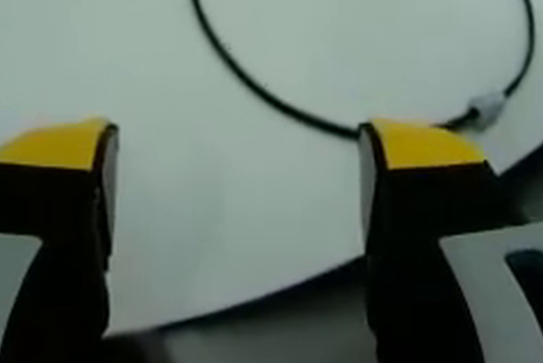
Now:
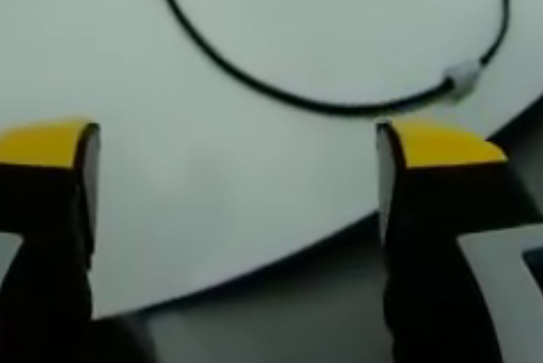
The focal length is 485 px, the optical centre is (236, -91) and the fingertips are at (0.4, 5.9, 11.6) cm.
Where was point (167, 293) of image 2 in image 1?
[182, 312]
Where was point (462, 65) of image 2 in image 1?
[486, 95]
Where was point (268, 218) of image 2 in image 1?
[284, 239]
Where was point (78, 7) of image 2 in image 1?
[107, 21]
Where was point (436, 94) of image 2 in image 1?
[460, 124]
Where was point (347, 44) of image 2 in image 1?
[375, 70]
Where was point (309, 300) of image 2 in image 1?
[331, 322]
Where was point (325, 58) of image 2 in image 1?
[353, 83]
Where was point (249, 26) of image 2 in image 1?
[279, 49]
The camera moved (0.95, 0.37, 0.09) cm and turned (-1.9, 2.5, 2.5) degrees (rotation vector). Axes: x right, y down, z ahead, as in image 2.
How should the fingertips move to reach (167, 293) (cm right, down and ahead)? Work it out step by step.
In image 1: (182, 312)
Lens distortion: too large to triangulate
Depth ≈ 19.4 cm
Right of the camera ≈ -3.6 cm
Down from the camera ≈ 20.2 cm
From the fingertips = (right, down, depth) - fingertips = (-3.6, 20.2, 19.4) - (0.4, 5.9, 11.6) = (-4.0, 14.3, 7.8) cm
Between the fingers? no
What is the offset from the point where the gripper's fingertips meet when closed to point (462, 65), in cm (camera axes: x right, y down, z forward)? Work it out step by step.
In image 1: (486, 95)
Lens distortion: too large to triangulate
Depth ≈ 31.7 cm
Right of the camera ≈ 16.6 cm
Down from the camera ≈ 11.5 cm
From the fingertips = (right, down, depth) - fingertips = (16.6, 11.5, 31.7) - (0.4, 5.9, 11.6) = (16.2, 5.6, 20.1) cm
Between the fingers? no
